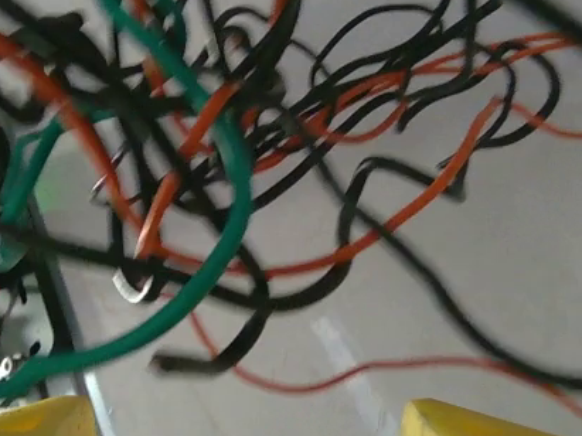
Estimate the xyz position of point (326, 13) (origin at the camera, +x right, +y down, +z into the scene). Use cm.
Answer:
(1.4, -8.2, 22.6)

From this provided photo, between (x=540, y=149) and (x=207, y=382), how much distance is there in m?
0.149

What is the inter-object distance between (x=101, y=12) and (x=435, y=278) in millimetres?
249

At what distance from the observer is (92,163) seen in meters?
0.294

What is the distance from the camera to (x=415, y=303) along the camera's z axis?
0.184 m

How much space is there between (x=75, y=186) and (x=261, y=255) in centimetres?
13.7

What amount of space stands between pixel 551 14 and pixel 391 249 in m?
0.087

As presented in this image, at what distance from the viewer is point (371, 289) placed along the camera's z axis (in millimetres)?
193

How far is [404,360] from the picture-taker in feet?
0.599

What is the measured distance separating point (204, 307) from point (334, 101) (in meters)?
0.099

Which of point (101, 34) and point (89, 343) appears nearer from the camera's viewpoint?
point (89, 343)

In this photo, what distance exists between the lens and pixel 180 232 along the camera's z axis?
0.813 feet

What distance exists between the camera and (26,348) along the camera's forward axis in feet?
0.953

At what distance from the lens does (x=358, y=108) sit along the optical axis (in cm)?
20.8

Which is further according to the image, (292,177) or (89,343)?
(89,343)

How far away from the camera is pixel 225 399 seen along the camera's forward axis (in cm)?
21.8

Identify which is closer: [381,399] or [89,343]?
[381,399]

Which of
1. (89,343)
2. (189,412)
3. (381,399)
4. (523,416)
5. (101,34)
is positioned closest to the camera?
(523,416)

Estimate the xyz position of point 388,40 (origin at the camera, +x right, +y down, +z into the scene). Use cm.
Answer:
(3.5, -6.5, 20.8)

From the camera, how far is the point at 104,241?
278 millimetres

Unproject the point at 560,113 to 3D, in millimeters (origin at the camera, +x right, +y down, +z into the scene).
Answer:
(79, -31, 172)

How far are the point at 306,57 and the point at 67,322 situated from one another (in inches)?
7.09

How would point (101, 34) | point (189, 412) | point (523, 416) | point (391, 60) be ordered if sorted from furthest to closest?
point (101, 34) > point (189, 412) > point (391, 60) > point (523, 416)
